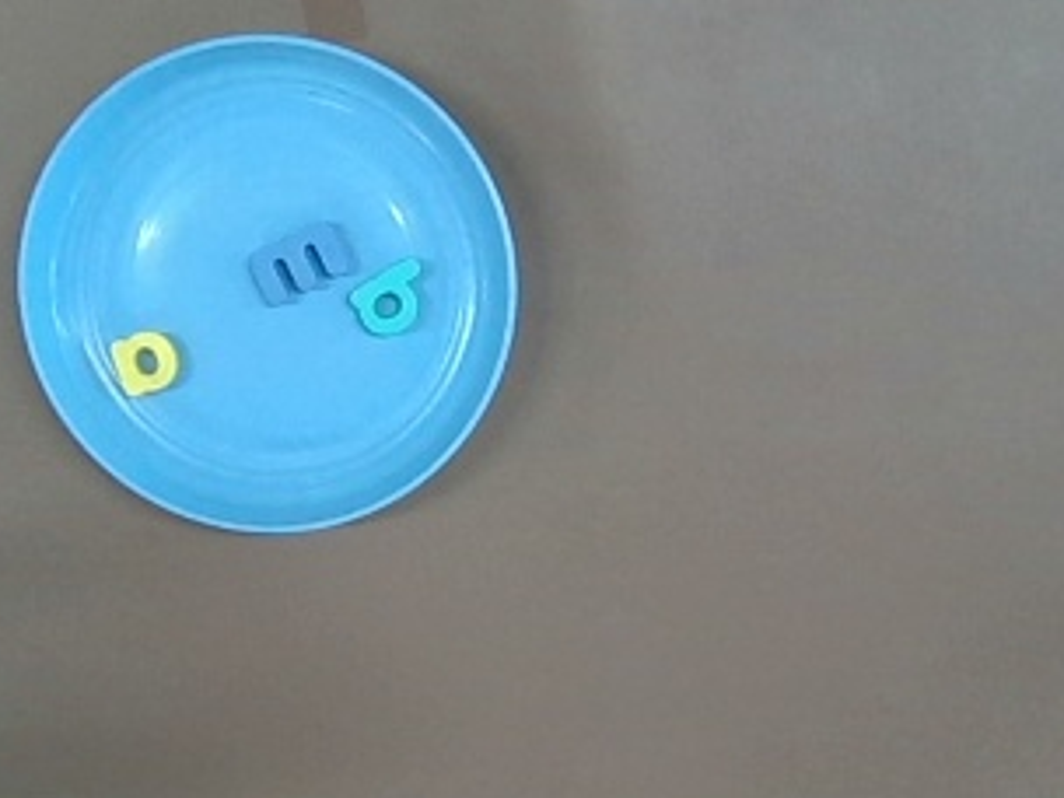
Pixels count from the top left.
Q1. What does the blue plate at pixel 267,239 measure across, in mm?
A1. The blue plate at pixel 267,239: about 196 mm.

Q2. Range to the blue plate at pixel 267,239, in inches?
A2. 22.0 in.

